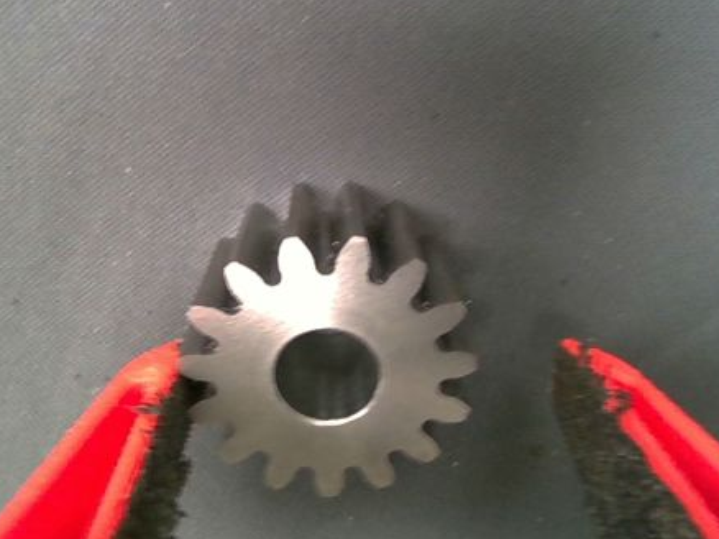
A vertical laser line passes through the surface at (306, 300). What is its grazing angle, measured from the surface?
89°
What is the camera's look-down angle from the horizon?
68°
